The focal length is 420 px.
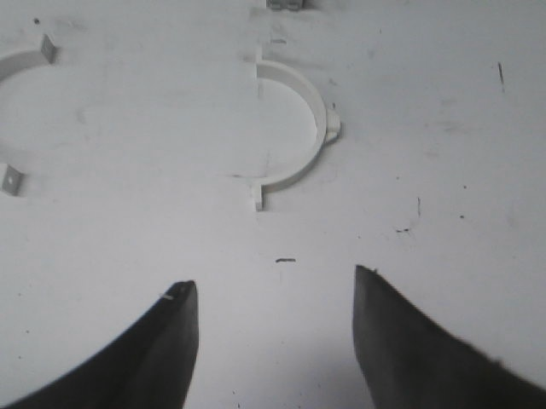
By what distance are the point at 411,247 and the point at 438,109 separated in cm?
13.3

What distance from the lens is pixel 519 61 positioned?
0.401m

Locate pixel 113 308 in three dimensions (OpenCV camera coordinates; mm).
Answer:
(-117, 85, 316)

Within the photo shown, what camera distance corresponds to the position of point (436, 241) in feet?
1.111

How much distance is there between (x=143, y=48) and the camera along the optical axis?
397 millimetres

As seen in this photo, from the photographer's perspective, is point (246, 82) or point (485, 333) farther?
point (246, 82)

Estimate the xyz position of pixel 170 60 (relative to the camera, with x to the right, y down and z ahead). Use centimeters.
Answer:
(-9.3, -12.5, 39.3)

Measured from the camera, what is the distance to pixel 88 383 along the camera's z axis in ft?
0.226

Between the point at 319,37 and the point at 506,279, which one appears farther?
the point at 319,37

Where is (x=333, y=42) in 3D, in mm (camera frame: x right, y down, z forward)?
(61, -146, 405)

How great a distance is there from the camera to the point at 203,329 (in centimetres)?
31.2

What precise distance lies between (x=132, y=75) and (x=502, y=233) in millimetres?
346

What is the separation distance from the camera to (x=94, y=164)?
0.355 metres

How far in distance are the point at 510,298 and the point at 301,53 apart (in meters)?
0.274

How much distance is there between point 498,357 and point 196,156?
281 millimetres

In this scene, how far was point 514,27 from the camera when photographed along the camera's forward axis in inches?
16.36

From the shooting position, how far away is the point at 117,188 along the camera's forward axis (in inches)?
13.69

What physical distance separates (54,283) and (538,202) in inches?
15.47

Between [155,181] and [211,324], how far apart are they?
0.125 meters

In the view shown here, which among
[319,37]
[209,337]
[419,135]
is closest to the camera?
[209,337]

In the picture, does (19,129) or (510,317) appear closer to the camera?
(510,317)

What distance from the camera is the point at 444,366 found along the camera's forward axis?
0.071 m

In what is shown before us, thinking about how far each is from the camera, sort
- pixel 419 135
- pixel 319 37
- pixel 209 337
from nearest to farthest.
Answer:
pixel 209 337
pixel 419 135
pixel 319 37
